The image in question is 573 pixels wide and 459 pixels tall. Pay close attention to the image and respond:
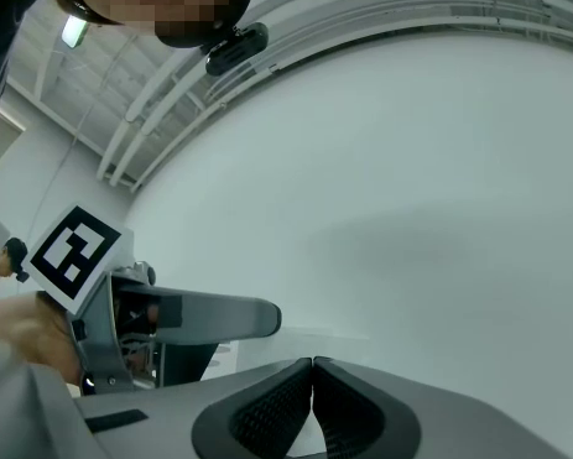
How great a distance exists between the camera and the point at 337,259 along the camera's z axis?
0.23 metres

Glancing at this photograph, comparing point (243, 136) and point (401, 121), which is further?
point (243, 136)

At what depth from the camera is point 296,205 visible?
12.62 inches

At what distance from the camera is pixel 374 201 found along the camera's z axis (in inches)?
9.52

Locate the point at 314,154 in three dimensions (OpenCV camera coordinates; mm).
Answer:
(55, -155, 373)

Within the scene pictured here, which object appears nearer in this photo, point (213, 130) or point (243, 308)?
point (243, 308)

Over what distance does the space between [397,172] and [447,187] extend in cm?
7.4

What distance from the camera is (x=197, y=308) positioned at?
0.10 m

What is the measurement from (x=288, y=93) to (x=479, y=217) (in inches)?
31.93

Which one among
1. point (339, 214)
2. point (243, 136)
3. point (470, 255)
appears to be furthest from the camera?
point (243, 136)

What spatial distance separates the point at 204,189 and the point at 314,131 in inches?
15.24

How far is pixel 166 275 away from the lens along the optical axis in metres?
0.48

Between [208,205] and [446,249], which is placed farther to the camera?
[208,205]

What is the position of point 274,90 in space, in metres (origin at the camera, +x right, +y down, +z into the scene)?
(-0.080, -0.701, 0.867)

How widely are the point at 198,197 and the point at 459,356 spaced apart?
704 mm

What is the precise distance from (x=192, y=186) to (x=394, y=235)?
725mm

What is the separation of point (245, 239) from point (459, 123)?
1.449ft

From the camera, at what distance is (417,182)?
8.63 inches

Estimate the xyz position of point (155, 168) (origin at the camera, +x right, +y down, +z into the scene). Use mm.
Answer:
(-1255, -604, 1644)

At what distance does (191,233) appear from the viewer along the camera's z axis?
1.650 ft

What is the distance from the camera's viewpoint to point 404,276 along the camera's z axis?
173 millimetres

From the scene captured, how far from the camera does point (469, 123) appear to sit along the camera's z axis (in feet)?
0.71

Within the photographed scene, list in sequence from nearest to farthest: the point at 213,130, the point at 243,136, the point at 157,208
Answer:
the point at 243,136 → the point at 157,208 → the point at 213,130
